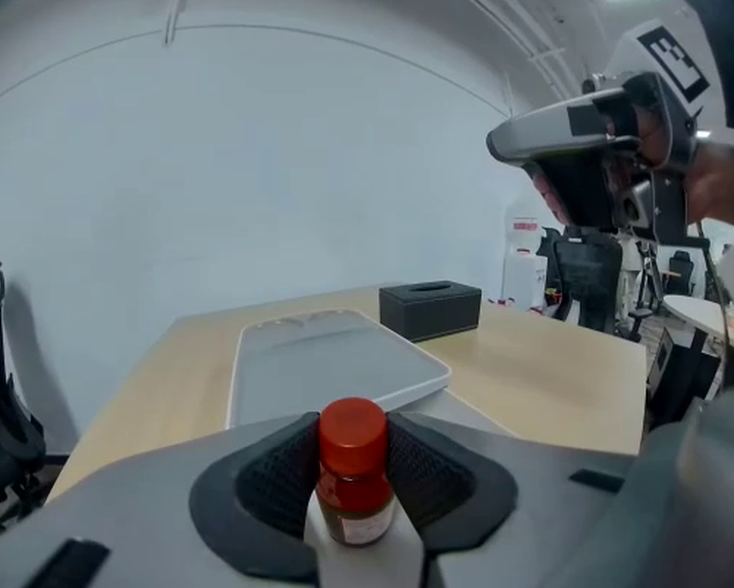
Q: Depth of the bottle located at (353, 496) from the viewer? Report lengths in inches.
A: Close to 3.3 in.
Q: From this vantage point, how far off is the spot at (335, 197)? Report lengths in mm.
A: About 968 mm.
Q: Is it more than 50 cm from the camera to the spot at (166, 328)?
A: yes
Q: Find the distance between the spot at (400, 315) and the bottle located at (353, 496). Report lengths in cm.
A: approx 35.8 cm
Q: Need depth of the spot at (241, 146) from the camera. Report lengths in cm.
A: Roughly 72.7 cm from the viewpoint.
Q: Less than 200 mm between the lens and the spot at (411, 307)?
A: no
